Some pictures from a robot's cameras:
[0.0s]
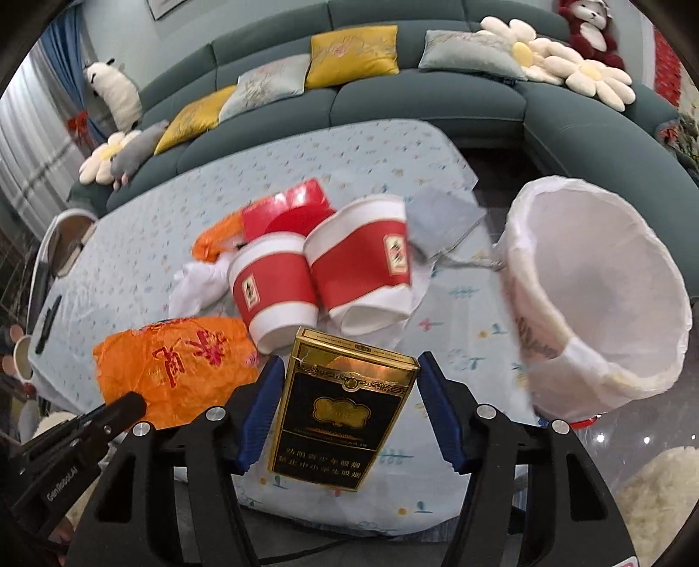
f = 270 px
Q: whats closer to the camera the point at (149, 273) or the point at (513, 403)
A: point at (513, 403)
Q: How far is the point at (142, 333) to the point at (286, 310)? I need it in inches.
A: 4.3
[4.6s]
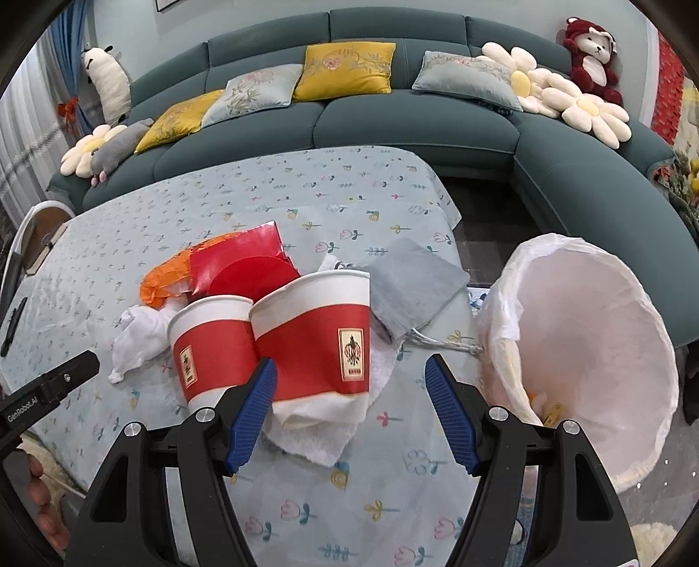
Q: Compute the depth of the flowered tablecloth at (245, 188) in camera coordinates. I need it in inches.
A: 14.7
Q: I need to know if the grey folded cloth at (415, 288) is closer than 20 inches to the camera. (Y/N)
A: Y
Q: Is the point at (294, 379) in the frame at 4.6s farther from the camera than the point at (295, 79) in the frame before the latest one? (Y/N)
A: N
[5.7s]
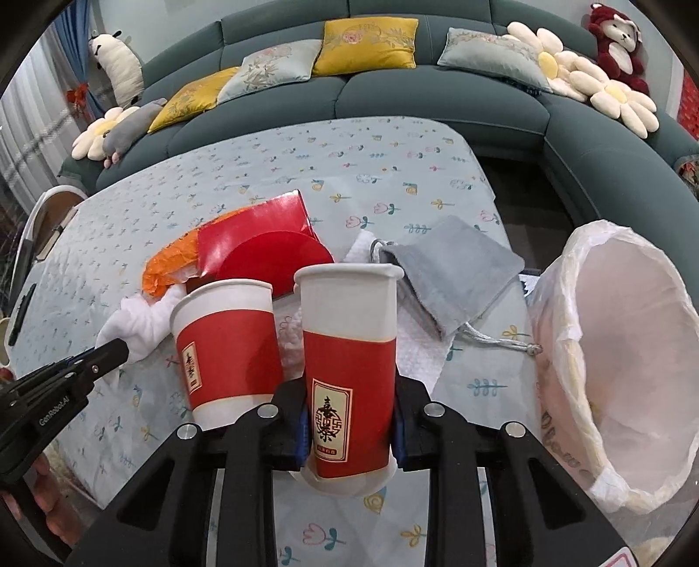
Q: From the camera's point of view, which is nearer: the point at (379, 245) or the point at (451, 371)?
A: point at (451, 371)
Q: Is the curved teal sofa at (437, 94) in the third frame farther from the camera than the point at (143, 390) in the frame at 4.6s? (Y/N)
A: Y
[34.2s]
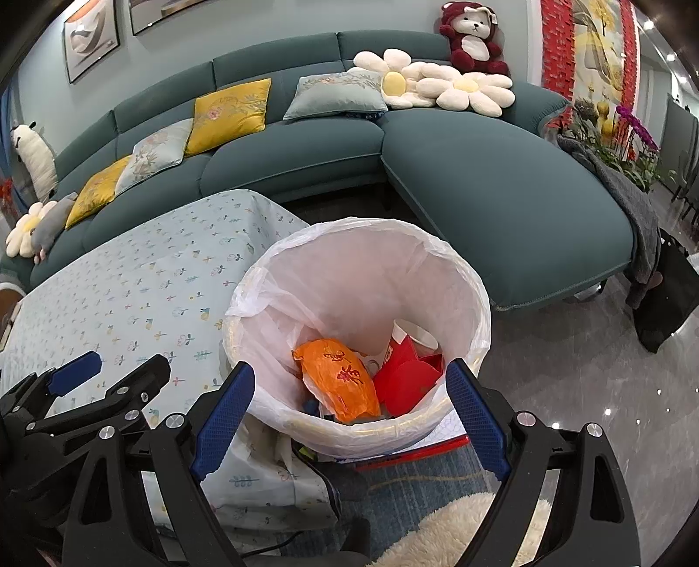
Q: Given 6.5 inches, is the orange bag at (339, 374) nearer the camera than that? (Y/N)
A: N
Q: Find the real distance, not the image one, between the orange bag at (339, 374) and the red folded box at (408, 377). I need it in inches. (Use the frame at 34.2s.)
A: 3.4
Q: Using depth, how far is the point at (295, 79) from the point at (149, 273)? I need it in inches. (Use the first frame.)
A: 40.3
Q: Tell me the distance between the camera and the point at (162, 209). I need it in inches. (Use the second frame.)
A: 15.1
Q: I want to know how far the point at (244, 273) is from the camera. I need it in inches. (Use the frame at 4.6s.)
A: 7.9
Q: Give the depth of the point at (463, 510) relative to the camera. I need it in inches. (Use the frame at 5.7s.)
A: 1.5
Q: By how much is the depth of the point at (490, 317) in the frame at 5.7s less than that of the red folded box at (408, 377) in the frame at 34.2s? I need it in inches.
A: 5.3
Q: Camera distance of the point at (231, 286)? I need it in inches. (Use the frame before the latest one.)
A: 5.7
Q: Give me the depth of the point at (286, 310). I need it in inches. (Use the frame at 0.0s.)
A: 7.3
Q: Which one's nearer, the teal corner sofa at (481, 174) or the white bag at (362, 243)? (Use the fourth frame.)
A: white bag
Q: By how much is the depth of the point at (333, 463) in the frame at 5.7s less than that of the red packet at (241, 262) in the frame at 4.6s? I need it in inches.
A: 5.1
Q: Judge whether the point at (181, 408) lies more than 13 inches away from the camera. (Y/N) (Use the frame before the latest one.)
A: N
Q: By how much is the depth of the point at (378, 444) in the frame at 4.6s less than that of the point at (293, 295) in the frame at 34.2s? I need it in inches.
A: 6.8
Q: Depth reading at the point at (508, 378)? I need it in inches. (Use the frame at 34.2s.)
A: 24.0
